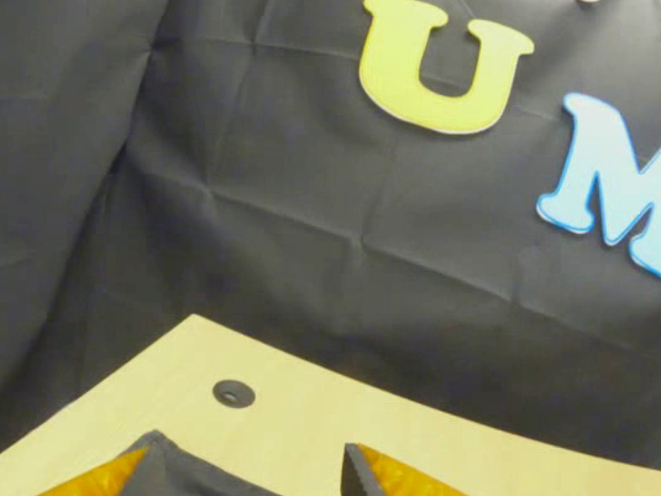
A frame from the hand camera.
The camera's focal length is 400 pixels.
How far does the camera sit from the pale wooden table seen at (x=307, y=419)? In millimeters, please. 461 mm
Quick check: how far is the spot at (x=538, y=361) from the pale wooden table seen at (x=307, y=419)? In millimeters, please. 494 mm
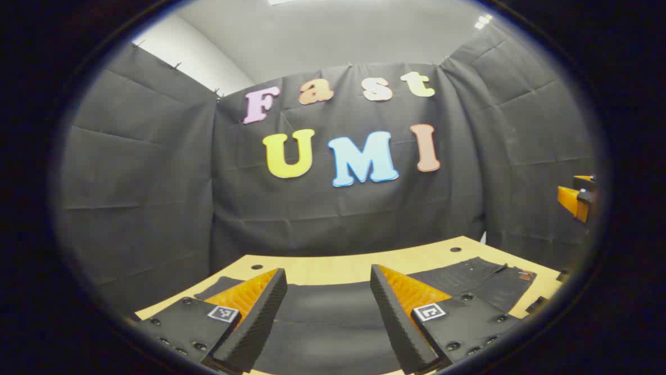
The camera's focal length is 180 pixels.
How far does the camera sit from the spot at (x=209, y=162)? In millimeters, please. 1183 mm
Quick check: how far is the spot at (x=279, y=138) from the spot at (x=274, y=113)? In millimeters, please. 247 mm
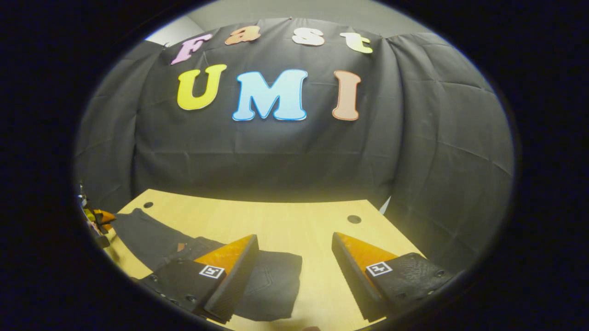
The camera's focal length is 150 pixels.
How far does the camera sit from the spot at (x=229, y=71)? In millimeters, please. 556 mm
Quick check: how far is the spot at (x=314, y=237) from the pale wooden desk seen at (x=285, y=220)? In millimeters, please. 141 mm
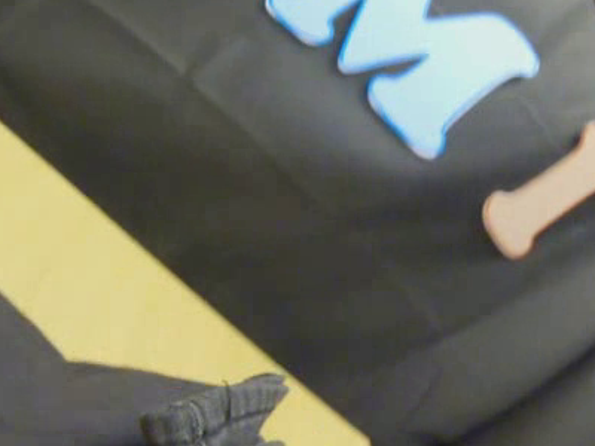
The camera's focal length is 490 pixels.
How far does the camera sit from the spot at (x=473, y=229)? In millimeters, please. 784 mm
Quick check: how far is the spot at (x=518, y=445) from the spot at (x=430, y=292)? In millimeters, please. 536 mm
